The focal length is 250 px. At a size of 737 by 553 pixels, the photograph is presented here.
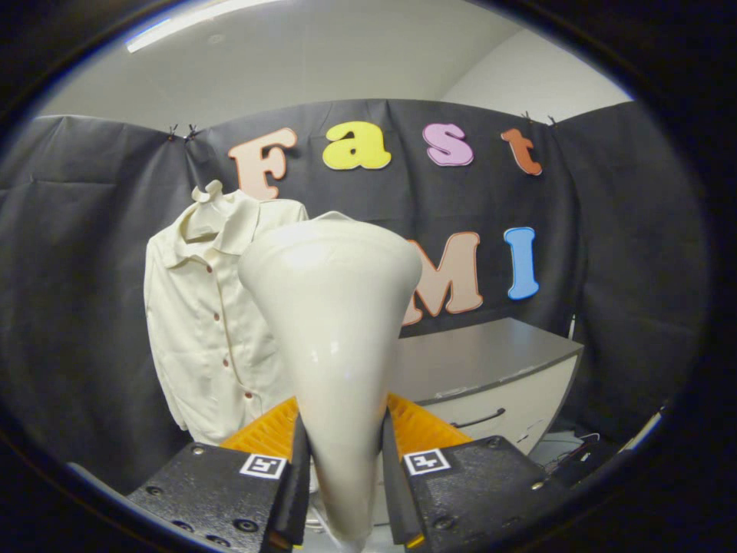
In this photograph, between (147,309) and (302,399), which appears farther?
(147,309)

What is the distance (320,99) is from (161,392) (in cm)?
131.4

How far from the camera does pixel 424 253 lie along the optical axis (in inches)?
31.04

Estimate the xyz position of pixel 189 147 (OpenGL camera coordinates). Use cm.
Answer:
(-72.4, 63.1, -67.4)

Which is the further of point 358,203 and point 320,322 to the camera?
point 358,203

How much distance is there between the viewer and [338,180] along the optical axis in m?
0.752

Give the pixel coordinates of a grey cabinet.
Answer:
(488, 369)

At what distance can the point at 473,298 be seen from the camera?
0.817 metres

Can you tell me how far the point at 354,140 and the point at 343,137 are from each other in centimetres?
4.4

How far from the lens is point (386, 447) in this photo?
0.075 meters

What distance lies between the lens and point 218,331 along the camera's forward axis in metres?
0.325

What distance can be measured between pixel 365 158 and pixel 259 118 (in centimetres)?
48.6

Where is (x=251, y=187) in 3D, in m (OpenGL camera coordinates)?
(-0.398, 0.360, -0.735)

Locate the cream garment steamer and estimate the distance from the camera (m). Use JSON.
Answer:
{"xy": [333, 322], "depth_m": 0.098}

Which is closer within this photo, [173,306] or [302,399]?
[302,399]

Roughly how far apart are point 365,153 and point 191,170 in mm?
683

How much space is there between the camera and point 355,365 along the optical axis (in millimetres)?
94

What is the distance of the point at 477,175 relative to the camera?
2.554 ft

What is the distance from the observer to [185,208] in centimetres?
67.8

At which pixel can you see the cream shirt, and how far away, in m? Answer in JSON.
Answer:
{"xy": [204, 322], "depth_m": 0.324}
